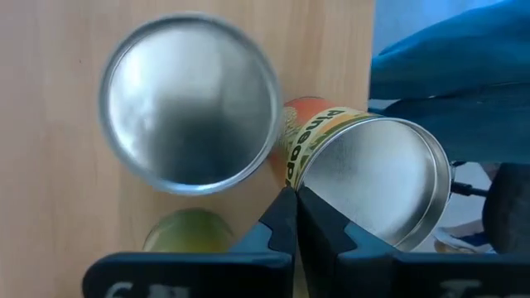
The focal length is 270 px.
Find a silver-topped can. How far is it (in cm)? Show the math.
Location: (190, 98)
Opposite edges: (125, 39), (255, 169)
Size in pixels = √((255 - 125)² + (169 - 39)²) = 184 px
Actual size ≈ 6.8 cm
Distance = focal length × actual size / size in pixels = 270 × 6.8 / 184 = 10.0 cm
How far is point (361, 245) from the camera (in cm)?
6.1
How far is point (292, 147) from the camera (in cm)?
12.7
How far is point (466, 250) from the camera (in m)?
0.994
